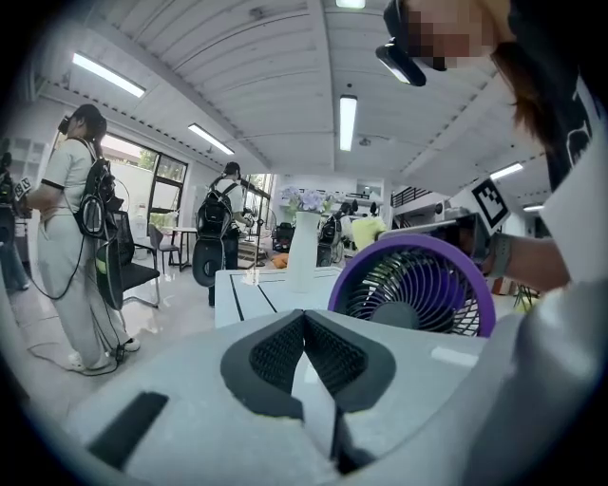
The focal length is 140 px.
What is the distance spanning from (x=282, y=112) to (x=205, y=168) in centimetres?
323.4

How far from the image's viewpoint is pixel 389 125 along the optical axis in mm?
1780

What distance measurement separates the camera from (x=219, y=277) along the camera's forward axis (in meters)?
0.41

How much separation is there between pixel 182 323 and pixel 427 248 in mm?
1834

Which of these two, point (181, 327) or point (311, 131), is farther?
point (311, 131)

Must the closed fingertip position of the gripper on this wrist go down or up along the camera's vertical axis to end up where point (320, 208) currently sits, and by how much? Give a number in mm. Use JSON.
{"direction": "up", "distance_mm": 138}

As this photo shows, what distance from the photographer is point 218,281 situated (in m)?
0.38

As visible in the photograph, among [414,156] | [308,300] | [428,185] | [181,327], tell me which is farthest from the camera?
[428,185]

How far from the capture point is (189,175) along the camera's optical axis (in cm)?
322.6

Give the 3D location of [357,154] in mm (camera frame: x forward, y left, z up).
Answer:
(2891, -1227, 1952)

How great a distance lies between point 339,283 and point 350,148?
9.066 feet

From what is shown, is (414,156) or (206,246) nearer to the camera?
(206,246)

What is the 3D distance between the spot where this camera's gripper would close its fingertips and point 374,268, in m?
0.08

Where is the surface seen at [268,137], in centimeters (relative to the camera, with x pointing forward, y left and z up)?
(267.3, 77.6, 221.7)

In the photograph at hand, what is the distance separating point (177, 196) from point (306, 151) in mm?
3790

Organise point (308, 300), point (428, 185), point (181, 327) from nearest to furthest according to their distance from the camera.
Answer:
point (308, 300)
point (181, 327)
point (428, 185)

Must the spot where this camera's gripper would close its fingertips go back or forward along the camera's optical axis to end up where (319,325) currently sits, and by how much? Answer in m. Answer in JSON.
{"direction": "back", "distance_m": 0.023}

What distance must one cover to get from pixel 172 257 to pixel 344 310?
10.962 feet

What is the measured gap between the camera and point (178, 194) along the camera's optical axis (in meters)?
3.22

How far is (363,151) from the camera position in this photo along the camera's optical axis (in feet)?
8.94

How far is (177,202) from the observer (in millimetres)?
3263

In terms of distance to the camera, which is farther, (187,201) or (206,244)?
(187,201)

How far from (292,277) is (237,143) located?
3655 millimetres

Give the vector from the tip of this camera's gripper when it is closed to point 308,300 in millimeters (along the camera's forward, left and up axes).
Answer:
(247, -3, -108)

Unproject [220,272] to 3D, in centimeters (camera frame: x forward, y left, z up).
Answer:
(44.8, 28.8, -11.7)

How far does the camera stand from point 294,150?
124.11 inches

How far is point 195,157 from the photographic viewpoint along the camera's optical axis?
3171 mm
